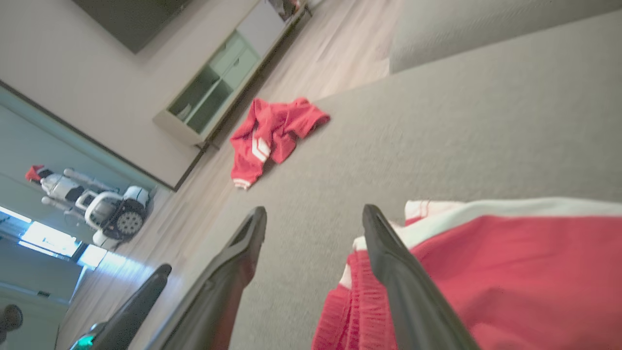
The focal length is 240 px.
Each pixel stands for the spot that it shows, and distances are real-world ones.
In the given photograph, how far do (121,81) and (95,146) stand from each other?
1.807ft

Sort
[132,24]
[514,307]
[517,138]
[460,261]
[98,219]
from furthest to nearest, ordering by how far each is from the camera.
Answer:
[98,219] > [132,24] > [517,138] > [460,261] > [514,307]

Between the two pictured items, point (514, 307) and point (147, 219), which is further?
point (147, 219)

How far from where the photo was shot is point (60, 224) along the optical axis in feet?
7.617

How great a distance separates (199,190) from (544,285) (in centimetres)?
198.3

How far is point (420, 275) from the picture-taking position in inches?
2.81

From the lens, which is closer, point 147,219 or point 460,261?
point 460,261

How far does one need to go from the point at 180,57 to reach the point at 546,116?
2.644m

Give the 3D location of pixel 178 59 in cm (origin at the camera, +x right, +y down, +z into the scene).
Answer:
(-119.3, -121.0, 211.2)

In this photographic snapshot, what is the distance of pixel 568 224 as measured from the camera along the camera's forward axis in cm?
10.9

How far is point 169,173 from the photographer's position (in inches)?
85.59

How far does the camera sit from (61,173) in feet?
7.569

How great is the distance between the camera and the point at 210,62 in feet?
6.502

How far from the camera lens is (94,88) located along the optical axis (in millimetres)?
1750

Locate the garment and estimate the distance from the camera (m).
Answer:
[509,272], 0.110 m

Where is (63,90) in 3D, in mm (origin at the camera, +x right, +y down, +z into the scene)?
(-1785, -748, 1635)

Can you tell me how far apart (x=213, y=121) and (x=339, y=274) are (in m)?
2.151

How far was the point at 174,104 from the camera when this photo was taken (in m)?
1.933

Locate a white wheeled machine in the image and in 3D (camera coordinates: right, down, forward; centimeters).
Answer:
(97, 204), at (-205.3, 10.1, 223.7)
